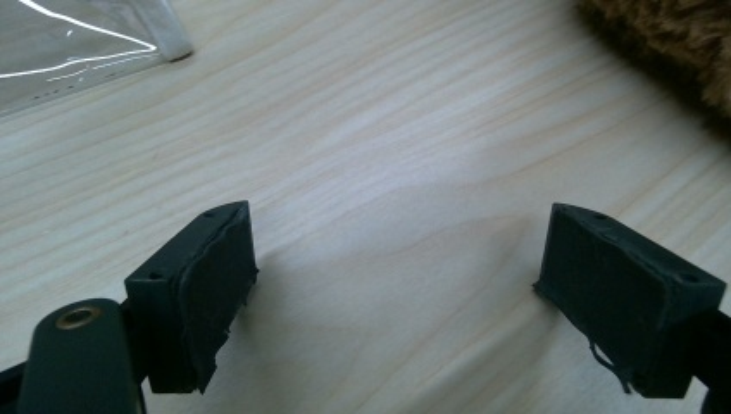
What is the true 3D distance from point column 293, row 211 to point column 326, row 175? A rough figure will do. Taking depth into account, point column 293, row 211 and point column 326, row 175 are 16mm apart.
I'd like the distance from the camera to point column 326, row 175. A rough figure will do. The camera is separated from point column 326, row 175 by 118mm.
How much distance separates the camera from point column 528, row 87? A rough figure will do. Point column 528, row 87 appears at a camera distance of 134mm.
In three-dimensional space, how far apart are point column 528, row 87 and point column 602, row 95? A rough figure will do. The Euclidean distance from point column 528, row 87 to point column 602, row 95 measures 26mm.
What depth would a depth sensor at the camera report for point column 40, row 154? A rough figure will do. In camera coordinates, point column 40, row 154 has a depth of 123mm.
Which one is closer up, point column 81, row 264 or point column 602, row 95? The nearer to the camera, of point column 81, row 264 and point column 602, row 95, is point column 81, row 264.
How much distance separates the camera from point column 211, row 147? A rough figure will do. Point column 211, row 147 is at a depth of 123mm.
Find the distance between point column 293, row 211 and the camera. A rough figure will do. The z-distance from the camera to point column 293, row 211 is 112mm.
